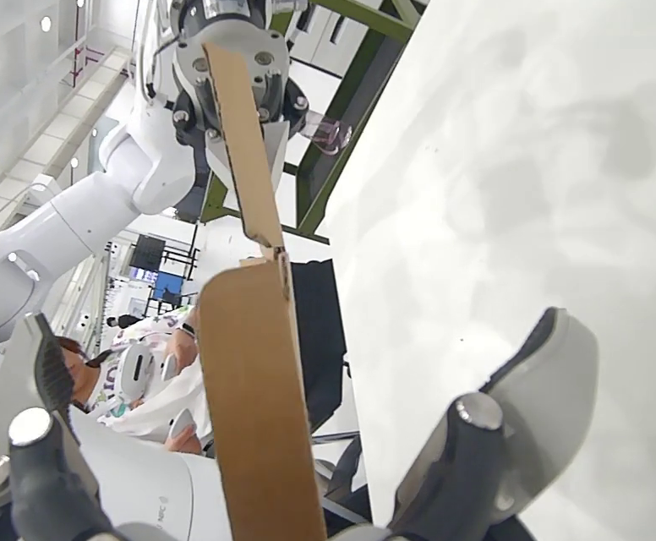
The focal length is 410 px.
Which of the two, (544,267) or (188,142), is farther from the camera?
(544,267)

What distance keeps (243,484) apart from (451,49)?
0.520 metres

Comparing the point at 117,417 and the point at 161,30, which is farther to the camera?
the point at 117,417

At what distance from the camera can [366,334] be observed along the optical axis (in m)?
0.520

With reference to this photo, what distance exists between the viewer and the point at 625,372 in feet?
0.766

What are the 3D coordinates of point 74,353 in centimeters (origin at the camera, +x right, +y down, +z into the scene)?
(-68.8, 22.2, 100.2)

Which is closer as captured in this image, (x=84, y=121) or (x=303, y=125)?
(x=303, y=125)

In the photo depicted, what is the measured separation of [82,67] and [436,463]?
301.31 inches

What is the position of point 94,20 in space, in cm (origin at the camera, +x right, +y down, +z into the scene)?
(-350.5, -381.3, 560.0)

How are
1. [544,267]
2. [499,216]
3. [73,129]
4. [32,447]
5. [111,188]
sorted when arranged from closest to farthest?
[32,447] → [544,267] → [499,216] → [111,188] → [73,129]

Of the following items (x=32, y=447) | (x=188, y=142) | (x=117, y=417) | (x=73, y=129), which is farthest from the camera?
(x=73, y=129)

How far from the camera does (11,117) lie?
476.0 cm

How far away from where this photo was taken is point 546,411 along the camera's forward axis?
0.082 metres

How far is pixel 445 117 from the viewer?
459mm

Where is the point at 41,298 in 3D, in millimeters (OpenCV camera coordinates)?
(-402, 37, 513)

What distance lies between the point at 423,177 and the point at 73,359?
100.1 cm

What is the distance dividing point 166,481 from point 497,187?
0.468m

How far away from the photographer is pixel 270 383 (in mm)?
85

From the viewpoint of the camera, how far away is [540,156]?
0.326 meters

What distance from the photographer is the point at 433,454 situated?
3.10 inches

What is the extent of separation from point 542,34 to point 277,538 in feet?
1.355

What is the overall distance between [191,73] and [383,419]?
37.5cm

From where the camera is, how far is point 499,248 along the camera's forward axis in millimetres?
346
